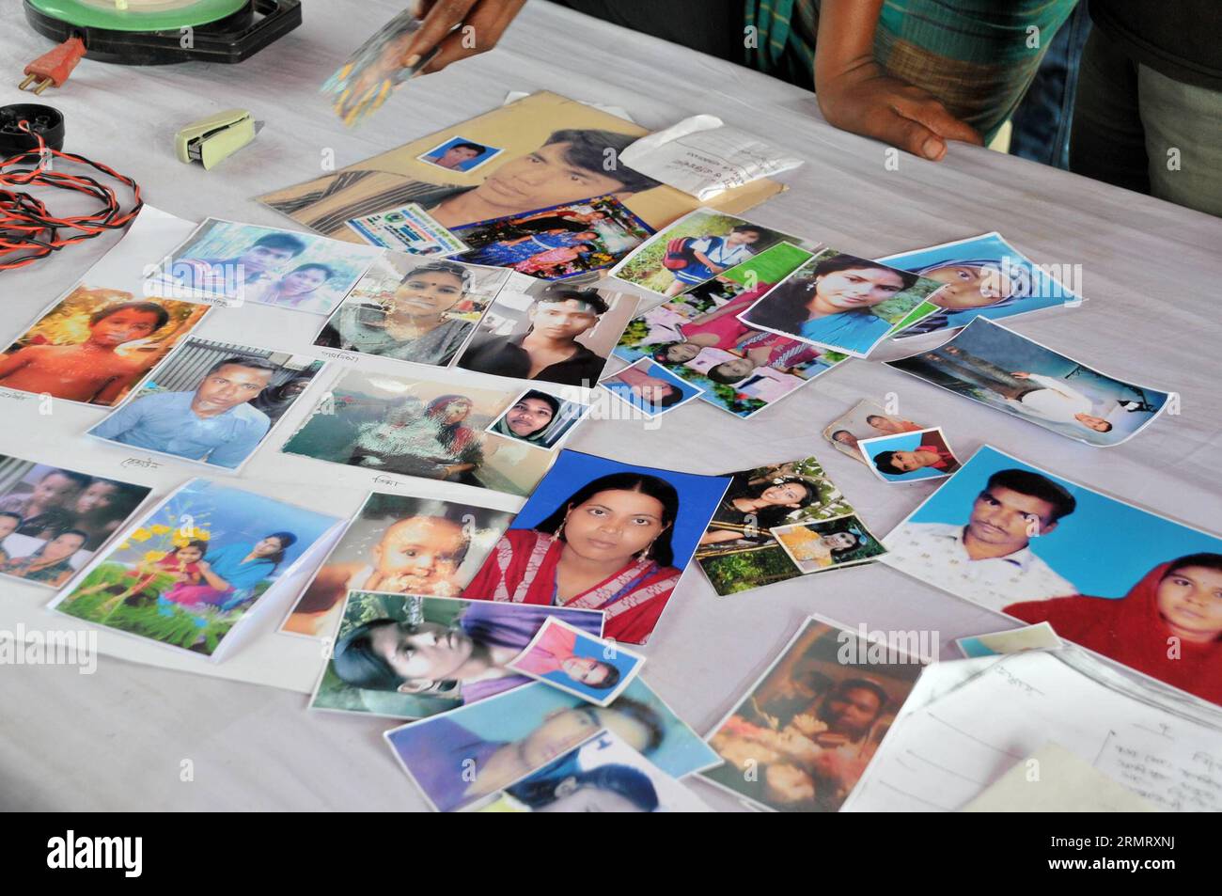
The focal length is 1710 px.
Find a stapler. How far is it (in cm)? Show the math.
Pixel: (215, 137)
Edges: (175, 151), (260, 121)
Apparent size = √((260 - 175)² + (151 - 121)²) = 90 px
True size ≈ 5.4 cm
Distance from the camera = focal length × true size / apparent size = 1710 × 5.4 / 90 = 102.6 cm
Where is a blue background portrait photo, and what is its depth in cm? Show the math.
Pixel: (598, 467)
Edges: (539, 484), (715, 506)
Apparent size = √((715 - 539)² + (506 - 484)²) = 177 px
True size ≈ 8.2 cm
Distance from the camera = focal length × true size / apparent size = 1710 × 8.2 / 177 = 79.2 cm
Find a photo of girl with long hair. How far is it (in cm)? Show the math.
Pixel: (602, 542)
Edges: (464, 590), (724, 491)
Apparent size = √((724 - 464)² + (590 - 491)²) = 278 px
True size ≈ 12.4 cm
Distance from the camera = focal length × true size / apparent size = 1710 × 12.4 / 278 = 76.3 cm
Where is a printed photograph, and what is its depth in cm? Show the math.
Pixel: (536, 740)
Edges: (396, 754), (687, 725)
Apparent size = √((687 - 396)² + (754 - 725)²) = 292 px
True size ≈ 11.6 cm
Distance from the camera = focal length × true size / apparent size = 1710 × 11.6 / 292 = 67.9 cm
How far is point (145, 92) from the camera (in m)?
1.096
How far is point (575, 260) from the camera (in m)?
0.948
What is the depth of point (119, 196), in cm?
98.5
